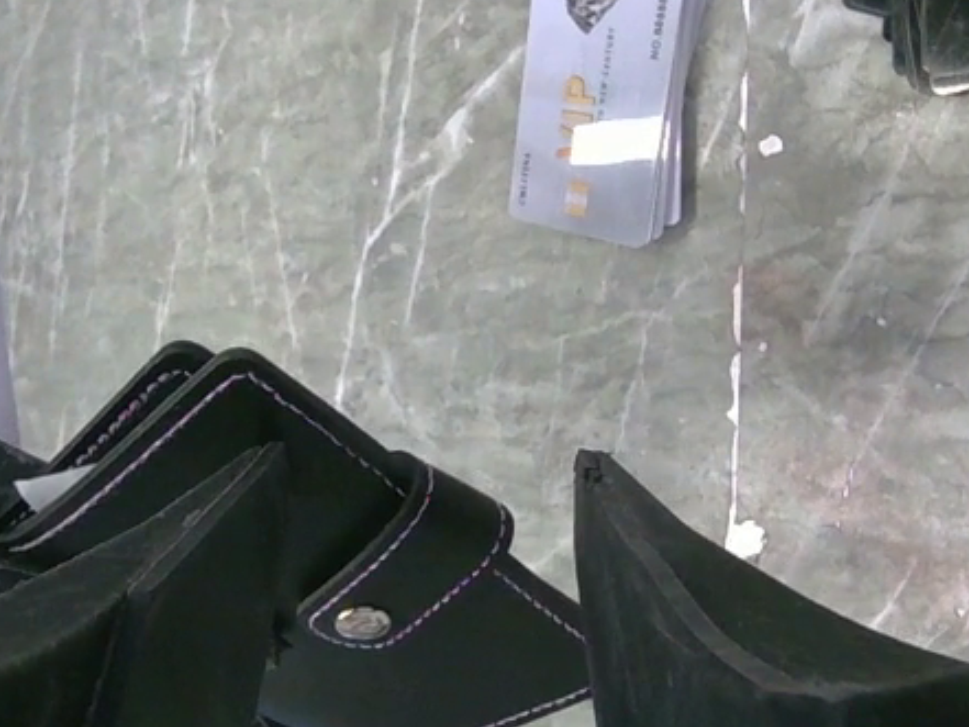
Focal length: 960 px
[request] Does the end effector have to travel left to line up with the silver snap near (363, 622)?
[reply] Yep
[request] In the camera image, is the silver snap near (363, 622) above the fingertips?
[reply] Nope
